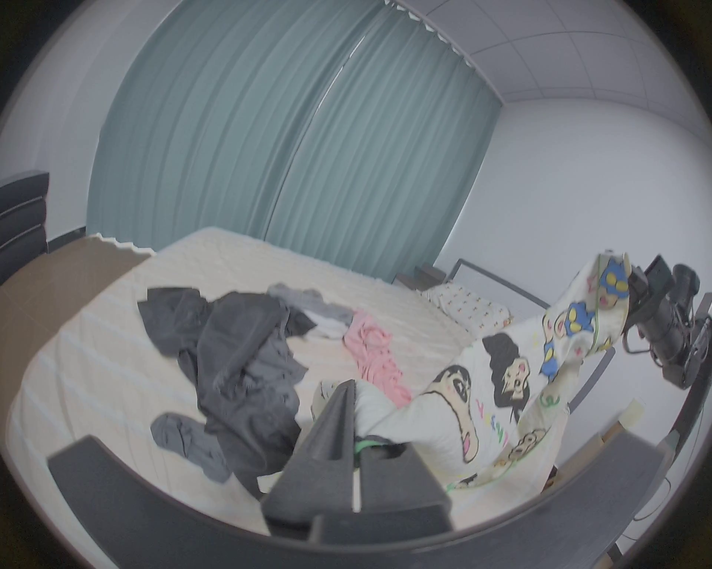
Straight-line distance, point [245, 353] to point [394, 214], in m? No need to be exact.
It's about 1.57 m.
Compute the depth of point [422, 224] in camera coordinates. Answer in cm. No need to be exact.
Around 174 cm.
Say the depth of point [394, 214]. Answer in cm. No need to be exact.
I'd say 156 cm.
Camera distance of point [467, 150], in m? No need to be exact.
The depth is 1.52 m.
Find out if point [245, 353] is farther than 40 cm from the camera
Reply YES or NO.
NO
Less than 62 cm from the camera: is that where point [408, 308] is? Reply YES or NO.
NO
